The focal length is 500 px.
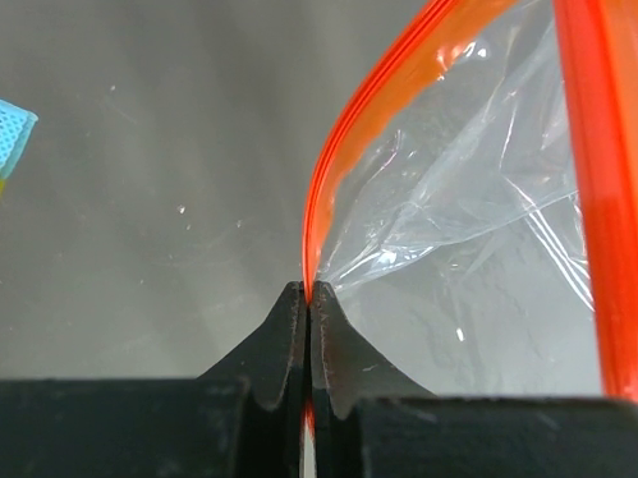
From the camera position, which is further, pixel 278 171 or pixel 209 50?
pixel 278 171

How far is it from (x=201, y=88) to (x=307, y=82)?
1.46 inches

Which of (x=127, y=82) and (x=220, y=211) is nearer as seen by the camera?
(x=127, y=82)

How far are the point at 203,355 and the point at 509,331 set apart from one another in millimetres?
148

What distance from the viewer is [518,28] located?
0.639ft

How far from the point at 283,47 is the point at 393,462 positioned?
0.158 meters

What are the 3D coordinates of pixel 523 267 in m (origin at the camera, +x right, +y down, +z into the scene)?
(0.096, 0.013, 0.236)

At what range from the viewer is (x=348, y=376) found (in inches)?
3.16

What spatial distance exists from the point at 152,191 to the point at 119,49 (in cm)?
4.6

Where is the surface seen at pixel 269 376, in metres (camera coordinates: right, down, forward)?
(-0.008, 0.022, 0.080)

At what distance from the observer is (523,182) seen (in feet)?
0.717

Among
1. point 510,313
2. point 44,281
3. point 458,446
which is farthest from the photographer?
point 510,313

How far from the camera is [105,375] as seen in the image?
0.184 meters

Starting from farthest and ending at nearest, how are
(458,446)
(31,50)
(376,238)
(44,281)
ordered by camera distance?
(376,238) > (44,281) > (31,50) > (458,446)

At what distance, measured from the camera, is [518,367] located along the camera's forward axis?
25.7 cm

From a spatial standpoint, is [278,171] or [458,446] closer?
[458,446]

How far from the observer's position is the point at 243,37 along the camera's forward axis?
162 mm

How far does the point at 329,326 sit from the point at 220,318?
0.096m

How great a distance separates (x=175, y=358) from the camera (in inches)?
7.56

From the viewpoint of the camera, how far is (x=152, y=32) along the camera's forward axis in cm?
15.3

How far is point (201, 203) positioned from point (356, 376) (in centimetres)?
11.2

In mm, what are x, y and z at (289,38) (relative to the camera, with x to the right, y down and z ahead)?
(-10, -68, 167)

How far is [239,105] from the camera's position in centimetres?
16.9
